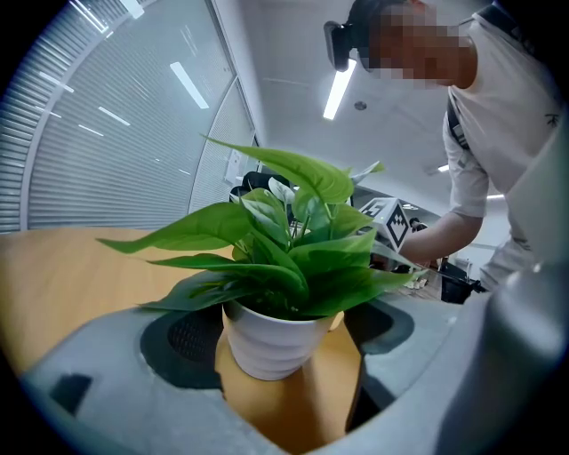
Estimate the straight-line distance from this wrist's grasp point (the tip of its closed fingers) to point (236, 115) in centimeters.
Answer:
206.5

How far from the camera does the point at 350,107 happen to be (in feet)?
7.19

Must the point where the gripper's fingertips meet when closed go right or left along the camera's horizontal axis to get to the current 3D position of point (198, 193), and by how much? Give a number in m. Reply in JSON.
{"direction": "left", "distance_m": 0.830}

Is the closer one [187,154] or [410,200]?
[187,154]

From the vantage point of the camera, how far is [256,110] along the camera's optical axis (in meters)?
1.95

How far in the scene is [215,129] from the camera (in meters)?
1.10

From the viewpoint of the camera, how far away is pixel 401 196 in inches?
118.96

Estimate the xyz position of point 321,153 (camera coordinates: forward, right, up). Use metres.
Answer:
(3.170, 0.921, 1.863)

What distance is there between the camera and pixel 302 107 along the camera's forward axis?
7.985ft

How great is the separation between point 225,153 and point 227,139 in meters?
0.17

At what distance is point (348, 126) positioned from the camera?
262.6 centimetres

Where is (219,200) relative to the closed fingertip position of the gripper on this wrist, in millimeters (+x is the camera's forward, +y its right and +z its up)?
(1425, -826, 358)

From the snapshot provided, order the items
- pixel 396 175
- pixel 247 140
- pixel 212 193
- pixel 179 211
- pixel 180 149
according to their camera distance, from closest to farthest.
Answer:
pixel 180 149 → pixel 179 211 → pixel 212 193 → pixel 247 140 → pixel 396 175

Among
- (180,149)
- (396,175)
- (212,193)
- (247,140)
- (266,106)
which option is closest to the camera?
(180,149)

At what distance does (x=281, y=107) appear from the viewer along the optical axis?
8.273ft

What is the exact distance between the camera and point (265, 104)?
2.33 meters

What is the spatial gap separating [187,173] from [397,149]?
13.804 feet

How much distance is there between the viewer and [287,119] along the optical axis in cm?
288.2

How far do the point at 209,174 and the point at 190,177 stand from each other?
282mm

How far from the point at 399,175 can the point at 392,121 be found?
140.7 cm

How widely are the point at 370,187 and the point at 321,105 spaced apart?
2.35 meters

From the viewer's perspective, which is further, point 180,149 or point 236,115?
point 236,115

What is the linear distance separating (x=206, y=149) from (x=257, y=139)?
1.69m

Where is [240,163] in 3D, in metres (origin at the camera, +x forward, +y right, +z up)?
(1.922, -0.704, 0.953)

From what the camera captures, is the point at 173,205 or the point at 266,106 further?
the point at 266,106

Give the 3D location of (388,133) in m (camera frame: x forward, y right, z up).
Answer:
(2.353, 2.458, 2.183)
